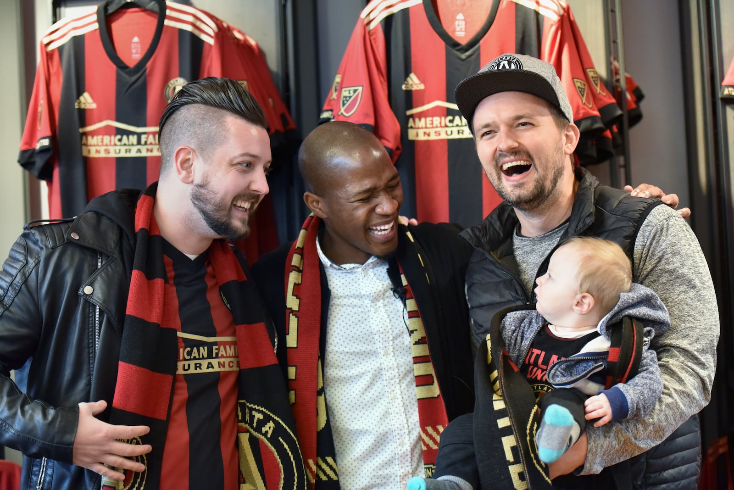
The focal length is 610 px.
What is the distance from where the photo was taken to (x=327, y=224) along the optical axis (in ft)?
7.71

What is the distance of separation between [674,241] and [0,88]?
10.7ft

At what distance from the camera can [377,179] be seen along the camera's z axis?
87.4 inches

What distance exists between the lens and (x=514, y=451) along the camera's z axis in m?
1.60

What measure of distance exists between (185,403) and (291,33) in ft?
6.66

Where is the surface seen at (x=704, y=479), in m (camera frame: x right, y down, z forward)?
(1.65, 1.15, 3.00)

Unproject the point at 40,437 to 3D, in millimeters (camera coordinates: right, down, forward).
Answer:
(-873, 513, 1640)

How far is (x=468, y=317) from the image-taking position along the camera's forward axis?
222 cm

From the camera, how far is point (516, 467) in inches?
62.5

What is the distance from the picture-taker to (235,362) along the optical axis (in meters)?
2.06

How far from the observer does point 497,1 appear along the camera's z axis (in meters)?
2.76

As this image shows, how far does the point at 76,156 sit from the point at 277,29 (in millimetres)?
1200

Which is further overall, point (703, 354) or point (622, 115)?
point (622, 115)

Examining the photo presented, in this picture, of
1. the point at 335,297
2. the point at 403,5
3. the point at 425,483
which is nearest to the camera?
the point at 425,483

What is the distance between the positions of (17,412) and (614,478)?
1.60 m

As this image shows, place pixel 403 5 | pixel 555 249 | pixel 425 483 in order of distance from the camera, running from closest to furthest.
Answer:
pixel 425 483 < pixel 555 249 < pixel 403 5

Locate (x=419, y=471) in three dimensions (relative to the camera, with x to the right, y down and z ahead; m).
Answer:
(0.18, 0.76, 2.04)

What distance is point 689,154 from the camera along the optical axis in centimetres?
321

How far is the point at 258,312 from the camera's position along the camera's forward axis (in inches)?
84.3

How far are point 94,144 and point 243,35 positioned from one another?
912 millimetres

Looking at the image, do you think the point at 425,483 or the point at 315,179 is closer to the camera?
the point at 425,483

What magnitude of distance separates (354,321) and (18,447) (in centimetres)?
107

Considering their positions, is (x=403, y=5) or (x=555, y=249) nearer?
(x=555, y=249)
